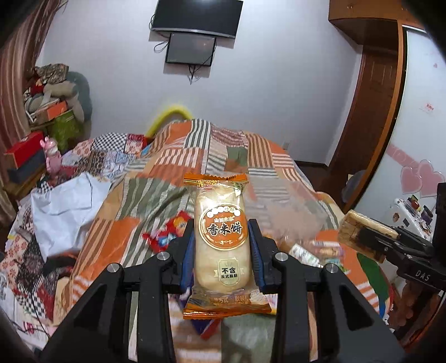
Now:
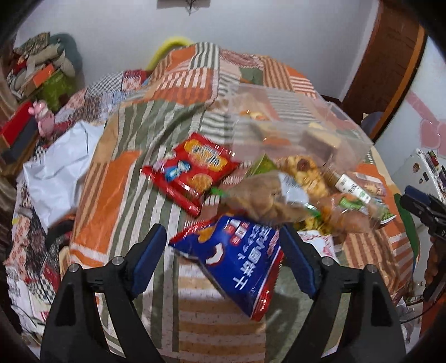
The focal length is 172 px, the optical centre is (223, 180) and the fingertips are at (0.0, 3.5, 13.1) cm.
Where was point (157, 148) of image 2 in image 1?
[153, 219]
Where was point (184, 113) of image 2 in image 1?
[176, 194]
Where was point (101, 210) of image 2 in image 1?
[105, 256]
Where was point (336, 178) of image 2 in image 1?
[289, 248]
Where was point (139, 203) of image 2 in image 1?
[138, 257]
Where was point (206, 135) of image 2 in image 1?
[191, 213]
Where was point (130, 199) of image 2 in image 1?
[130, 254]
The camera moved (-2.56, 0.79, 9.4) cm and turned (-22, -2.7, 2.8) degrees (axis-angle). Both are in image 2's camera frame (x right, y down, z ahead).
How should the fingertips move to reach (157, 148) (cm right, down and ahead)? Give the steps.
In image 1: (153, 219)
Lens distortion: small
With the camera's turn undone = (153, 219) rotated by (22, 2.7, -2.8) degrees = (164, 155)
Disparity in x = 164 - 157 = 7 px, too small to triangulate
Depth ≈ 26.7 cm
Right of the camera ≈ -10.9 cm
Down from the camera ≈ -5.3 cm
From the fingertips = (right, down, depth) - fingertips = (-10.9, -5.3, 26.7) - (0.0, 3.5, 13.1) = (-10.9, -8.8, 13.6) cm
Would closing now pinch that exact spot? no
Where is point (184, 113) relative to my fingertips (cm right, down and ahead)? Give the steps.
In image 1: (176, 194)
Lens distortion: too large to triangulate
Depth ≈ 29.3 cm
Right of the camera ≈ -7.1 cm
Down from the camera ≈ -12.2 cm
From the fingertips = (right, down, depth) - fingertips = (-7.1, -12.2, 29.3) - (0.0, 3.5, 13.1) = (-7.1, -15.7, 16.2) cm
Would closing now pinch that exact spot? no
